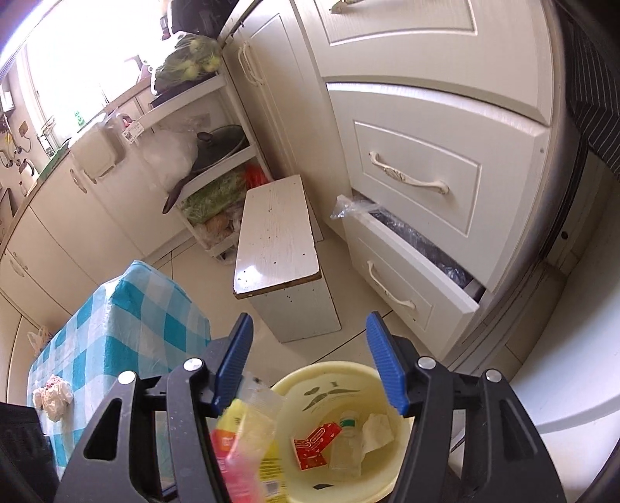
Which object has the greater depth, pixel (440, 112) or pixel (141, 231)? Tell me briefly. Probably pixel (141, 231).
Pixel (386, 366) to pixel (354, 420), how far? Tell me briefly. Around 422 millimetres.
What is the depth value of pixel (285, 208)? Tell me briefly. About 556 millimetres from the camera.
